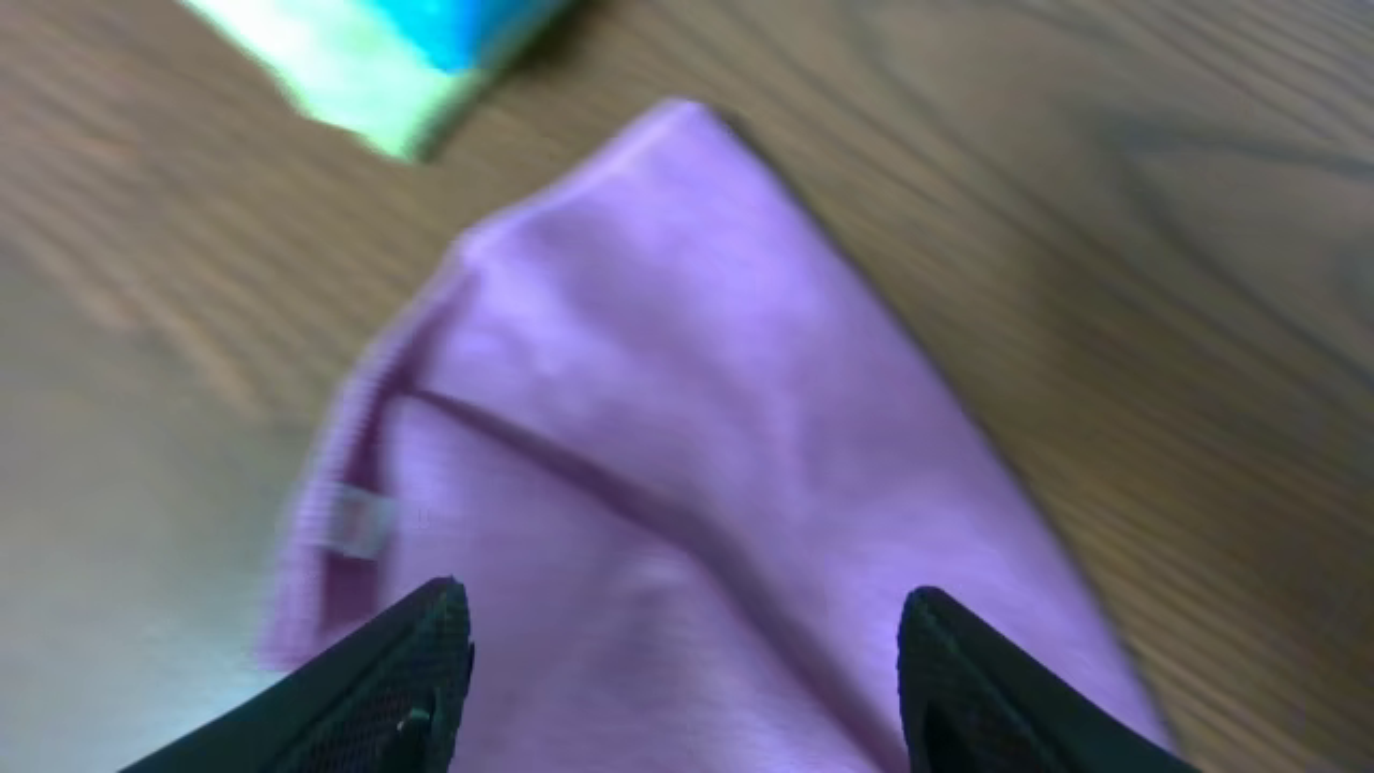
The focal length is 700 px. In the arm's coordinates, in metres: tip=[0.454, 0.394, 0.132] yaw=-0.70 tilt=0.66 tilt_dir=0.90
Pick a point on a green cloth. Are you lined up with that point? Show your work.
Green cloth: pixel (359, 82)
Where the gripper would land if lowered vertically: (690, 587)
Gap right in the image ≈ -0.110 m
Gap up in the image ≈ 0.163 m
Image right, in the arm's axes = (cos(yaw), sin(yaw)) = (cos(-0.70), sin(-0.70)) = (0.765, -0.644)
Image up, in the arm's axes = (-sin(yaw), cos(yaw)) = (0.644, 0.765)
Move = gap right × image right + gap up × image up = -0.110 × (0.765, -0.644) + 0.163 × (0.644, 0.765) = (0.021, 0.196) m
Goal = tip + move = (0.454, 0.394) + (0.021, 0.196) = (0.475, 0.590) m
Distance to move = √(0.021² + 0.196²) = 0.197 m
Lined up (within 0.02 m)? 0.197 ≥ 0.02, so no
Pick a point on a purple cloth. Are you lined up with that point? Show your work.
Purple cloth: pixel (666, 443)
Where the gripper would land if lowered vertically: (690, 587)
Gap right in the image ≈ -0.009 m
Gap up in the image ≈ 0.048 m
Image right, in the arm's axes = (cos(yaw), sin(yaw)) = (cos(-0.70), sin(-0.70)) = (0.765, -0.644)
Image up, in the arm's axes = (-sin(yaw), cos(yaw)) = (0.644, 0.765)
Move = gap right × image right + gap up × image up = -0.009 × (0.765, -0.644) + 0.048 × (0.644, 0.765) = (0.024, 0.043) m
Goal = tip + move = (0.454, 0.394) + (0.024, 0.043) = (0.478, 0.437) m
Distance to move = √(0.024² + 0.043²) = 0.049 m
Lined up (within 0.02 m)? 0.049 ≥ 0.02, so no
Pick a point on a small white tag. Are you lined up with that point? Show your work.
Small white tag: pixel (366, 512)
Where the gripper would land if lowered vertically: (690, 587)
Gap right in the image ≈ -0.109 m
Gap up in the image ≈ 0.023 m
Image right, in the arm's axes = (cos(yaw), sin(yaw)) = (cos(-0.70), sin(-0.70)) = (0.765, -0.644)
Image up, in the arm's axes = (-sin(yaw), cos(yaw)) = (0.644, 0.765)
Move = gap right × image right + gap up × image up = -0.109 × (0.765, -0.644) + 0.023 × (0.644, 0.765) = (-0.069, 0.088) m
Goal = tip + move = (0.454, 0.394) + (-0.069, 0.088) = (0.385, 0.482) m
Distance to move = √((-0.069)² + 0.088²) = 0.112 m
Lined up (within 0.02 m)? 0.112 ≥ 0.02, so no
